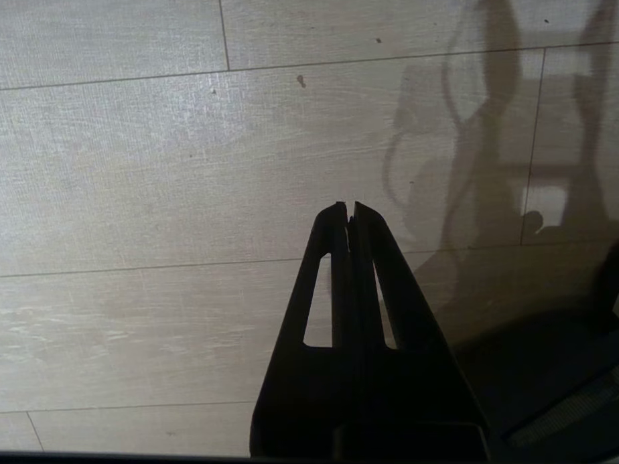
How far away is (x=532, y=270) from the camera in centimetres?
47.1

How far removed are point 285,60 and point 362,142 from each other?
4.07 inches

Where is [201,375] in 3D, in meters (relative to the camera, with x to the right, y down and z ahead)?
(-0.132, 0.177, 0.533)

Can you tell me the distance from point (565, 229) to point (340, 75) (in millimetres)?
282

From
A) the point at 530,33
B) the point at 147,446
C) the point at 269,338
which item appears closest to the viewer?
the point at 530,33

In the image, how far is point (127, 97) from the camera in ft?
1.340

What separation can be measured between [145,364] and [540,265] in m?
0.470

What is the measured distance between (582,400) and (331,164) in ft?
0.919

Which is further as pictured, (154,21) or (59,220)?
(59,220)

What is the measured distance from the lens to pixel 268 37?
1.270ft

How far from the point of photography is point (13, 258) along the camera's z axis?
477mm

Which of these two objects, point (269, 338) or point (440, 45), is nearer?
point (440, 45)

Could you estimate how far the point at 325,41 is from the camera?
387mm

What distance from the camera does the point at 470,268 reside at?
471 millimetres

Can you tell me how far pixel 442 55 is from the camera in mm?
390

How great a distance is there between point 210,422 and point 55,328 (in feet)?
0.729

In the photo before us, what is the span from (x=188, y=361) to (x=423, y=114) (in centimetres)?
38.5

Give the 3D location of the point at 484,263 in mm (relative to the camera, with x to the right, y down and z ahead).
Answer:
(189, 34, 468)

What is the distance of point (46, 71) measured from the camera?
40.1cm

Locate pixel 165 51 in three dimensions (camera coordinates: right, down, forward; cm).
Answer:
(-13.0, -16.3, 39.2)

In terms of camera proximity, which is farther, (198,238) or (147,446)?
(147,446)

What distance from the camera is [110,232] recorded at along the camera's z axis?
46.2 cm

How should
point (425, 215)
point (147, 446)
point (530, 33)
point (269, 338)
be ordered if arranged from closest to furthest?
point (530, 33) < point (425, 215) < point (269, 338) < point (147, 446)
